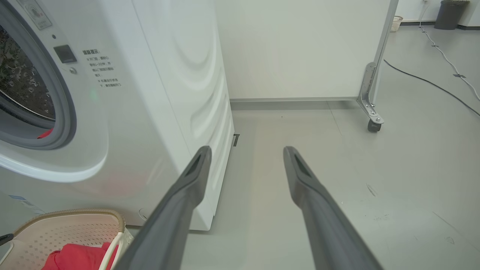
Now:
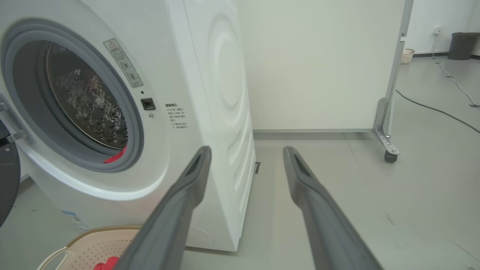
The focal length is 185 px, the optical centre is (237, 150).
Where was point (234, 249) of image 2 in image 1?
[207, 228]
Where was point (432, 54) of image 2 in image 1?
[420, 23]
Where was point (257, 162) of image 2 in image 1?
[235, 135]
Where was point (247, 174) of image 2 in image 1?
[223, 148]
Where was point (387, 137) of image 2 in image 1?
[371, 106]
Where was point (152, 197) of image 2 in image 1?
[99, 177]
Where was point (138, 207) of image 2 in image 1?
[88, 190]
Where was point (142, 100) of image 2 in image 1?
[56, 49]
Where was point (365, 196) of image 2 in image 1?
[346, 168]
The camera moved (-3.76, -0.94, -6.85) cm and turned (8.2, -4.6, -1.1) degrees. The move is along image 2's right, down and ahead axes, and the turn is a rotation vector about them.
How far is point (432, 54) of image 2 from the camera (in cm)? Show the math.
Same point in image 1: (420, 23)
Lens distortion: too large to triangulate
Depth ~ 230.2 cm
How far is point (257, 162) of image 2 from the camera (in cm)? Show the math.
Same point in image 1: (235, 135)
Lens distortion: small
Without the rotation = (235, 135) rotated by (-8.2, 4.6, 1.1) degrees = (250, 162)
Parallax in x = 250 - 257 = -7 px, too small to triangulate
Depth ~ 90.2 cm
